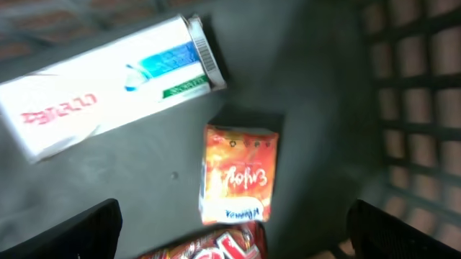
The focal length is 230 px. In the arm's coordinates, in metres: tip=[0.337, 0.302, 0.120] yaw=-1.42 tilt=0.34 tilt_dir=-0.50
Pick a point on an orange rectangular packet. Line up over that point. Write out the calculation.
Orange rectangular packet: pixel (239, 173)
Where the gripper would land: (208, 158)
Gap right in the image ≈ 0.023 m
Gap up in the image ≈ -0.012 m
Image right, in the arm's axes = (cos(yaw), sin(yaw)) = (cos(-1.42), sin(-1.42)) = (0.150, -0.989)
Image up, in the arm's axes = (-sin(yaw), cos(yaw)) = (0.989, 0.150)
Move = gap right × image right + gap up × image up = 0.023 × (0.150, -0.989) + (-0.012) × (0.989, 0.150) = (-0.008, -0.025) m
Target = tip + move = (0.337, 0.302) + (-0.008, -0.025) = (0.329, 0.277) m
Distance to move = √((-0.008)² + (-0.025)²) = 0.026 m
Lined up already (within 0.02 m)? 0.026 ≥ 0.02, so no
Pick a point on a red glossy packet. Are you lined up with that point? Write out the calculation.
Red glossy packet: pixel (209, 247)
Where the gripper would land: (208, 158)
Gap right in the image ≈ 0.002 m
Gap up in the image ≈ -0.082 m
Image right, in the arm's axes = (cos(yaw), sin(yaw)) = (cos(-1.42), sin(-1.42)) = (0.150, -0.989)
Image up, in the arm's axes = (-sin(yaw), cos(yaw)) = (0.989, 0.150)
Move = gap right × image right + gap up × image up = 0.002 × (0.150, -0.989) + (-0.082) × (0.989, 0.150) = (-0.081, -0.014) m
Target = tip + move = (0.337, 0.302) + (-0.081, -0.014) = (0.256, 0.288) m
Distance to move = √((-0.081)² + (-0.014)²) = 0.082 m
Lined up (within 0.02 m)? 0.082 ≥ 0.02, so no
